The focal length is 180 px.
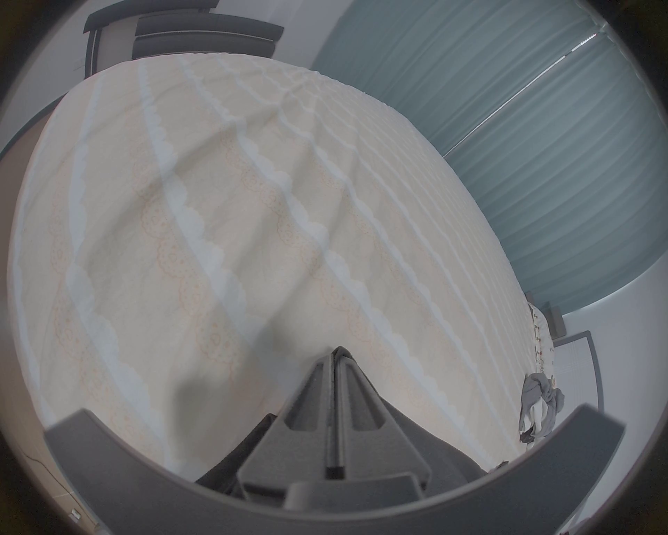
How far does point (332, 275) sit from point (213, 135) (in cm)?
16.3

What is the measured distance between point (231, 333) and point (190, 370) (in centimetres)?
2.9

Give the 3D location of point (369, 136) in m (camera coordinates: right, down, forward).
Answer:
(0.071, -0.259, 0.305)

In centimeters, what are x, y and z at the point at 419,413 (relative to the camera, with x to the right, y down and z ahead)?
(7.5, 12.7, 12.2)

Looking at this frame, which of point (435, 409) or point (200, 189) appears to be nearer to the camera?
point (200, 189)

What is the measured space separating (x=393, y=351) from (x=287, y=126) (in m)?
0.266

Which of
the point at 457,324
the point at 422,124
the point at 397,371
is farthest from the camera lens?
the point at 422,124

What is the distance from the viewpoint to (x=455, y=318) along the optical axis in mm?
205

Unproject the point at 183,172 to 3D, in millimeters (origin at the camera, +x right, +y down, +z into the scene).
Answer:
(-108, -68, 97)

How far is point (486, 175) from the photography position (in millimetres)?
992

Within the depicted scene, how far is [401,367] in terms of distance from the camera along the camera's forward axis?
0.132m

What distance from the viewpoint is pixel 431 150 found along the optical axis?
2.300ft

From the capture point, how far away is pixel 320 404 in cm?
5.6

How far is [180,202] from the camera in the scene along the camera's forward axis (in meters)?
0.092

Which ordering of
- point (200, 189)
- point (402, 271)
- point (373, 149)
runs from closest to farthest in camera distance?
1. point (200, 189)
2. point (402, 271)
3. point (373, 149)

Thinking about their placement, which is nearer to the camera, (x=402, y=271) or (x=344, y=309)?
(x=344, y=309)

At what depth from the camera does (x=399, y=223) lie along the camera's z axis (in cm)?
21.5

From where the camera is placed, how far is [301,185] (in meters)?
0.151

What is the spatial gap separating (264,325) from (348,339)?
5.7 centimetres

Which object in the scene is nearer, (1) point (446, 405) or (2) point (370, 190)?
(1) point (446, 405)

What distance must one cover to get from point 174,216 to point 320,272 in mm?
106

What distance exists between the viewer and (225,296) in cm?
9.0

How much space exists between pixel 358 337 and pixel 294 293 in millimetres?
55
